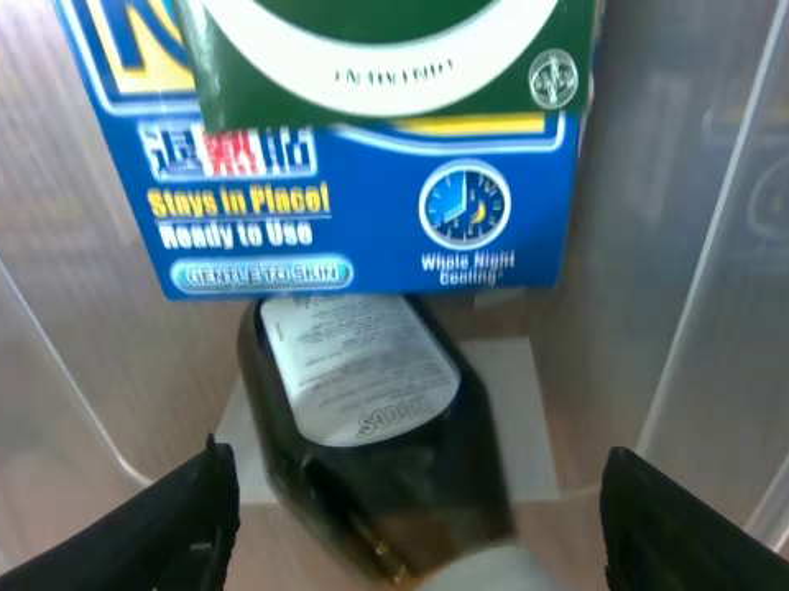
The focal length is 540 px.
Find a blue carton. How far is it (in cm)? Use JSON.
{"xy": [415, 204], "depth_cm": 12.3}
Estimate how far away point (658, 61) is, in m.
0.133
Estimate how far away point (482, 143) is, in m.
0.114
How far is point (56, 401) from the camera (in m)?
0.211
